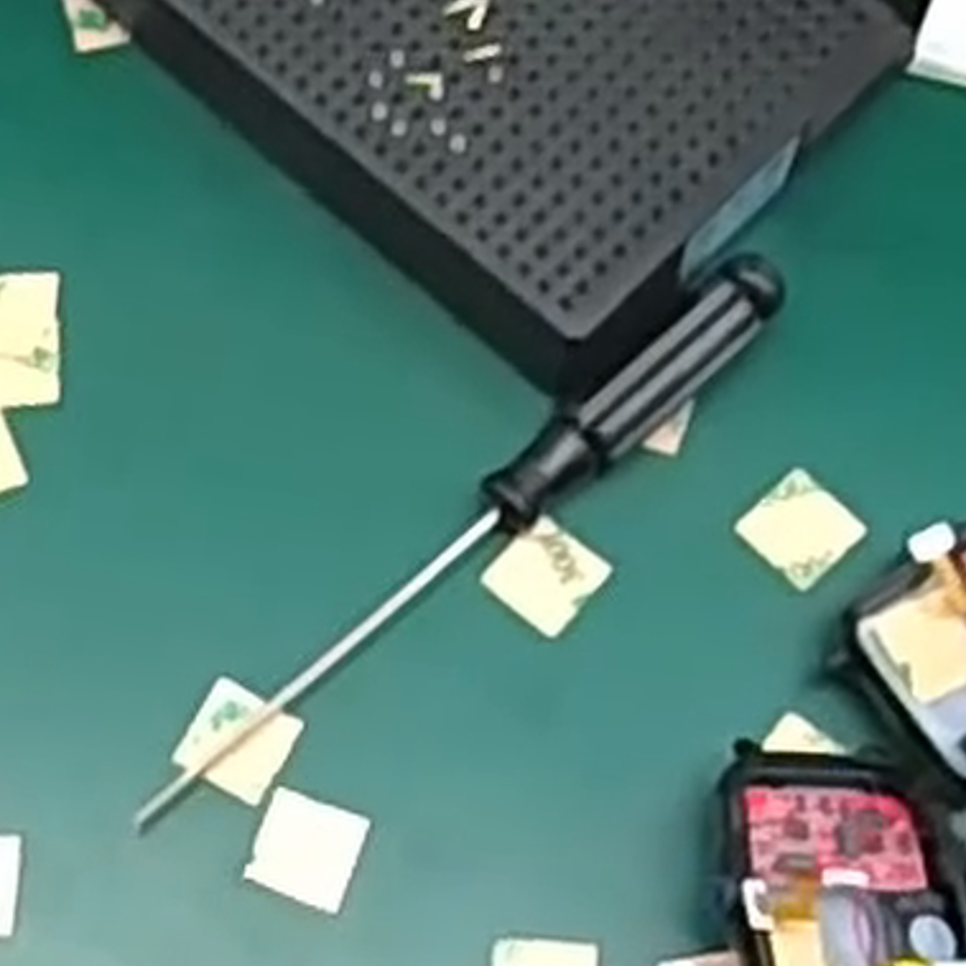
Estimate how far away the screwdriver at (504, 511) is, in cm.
32.2
